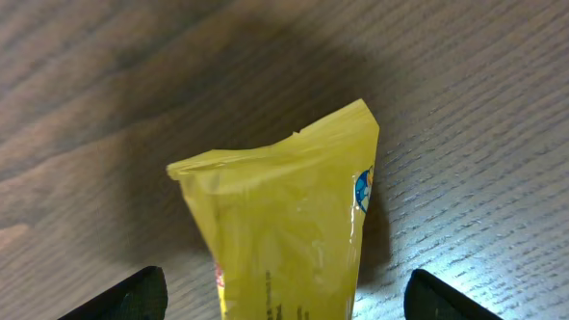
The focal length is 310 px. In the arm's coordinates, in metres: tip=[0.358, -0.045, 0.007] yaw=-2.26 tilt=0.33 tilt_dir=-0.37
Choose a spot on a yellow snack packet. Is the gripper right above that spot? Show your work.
Yellow snack packet: at (277, 196)
Where the gripper would land: (280, 284)
Error right in the image ≈ 0.000 m
Error up in the image ≈ 0.028 m
Image right, in the arm's axes = (cos(yaw), sin(yaw)) = (cos(-2.26), sin(-2.26)) = (-0.636, -0.772)
Image up, in the arm's axes = (-sin(yaw), cos(yaw)) = (0.772, -0.636)
Move = error right · image right + error up · image up = 0.000 · (-0.636, -0.772) + 0.028 · (0.772, -0.636) = (0.022, -0.018) m
Target = tip + move = (0.358, -0.045) + (0.022, -0.018) = (0.380, -0.063) m
Distance to move = √(0.022² + (-0.018)²) = 0.028 m
Lined up (within 0.02 m)? 0.028 ≥ 0.02, so no
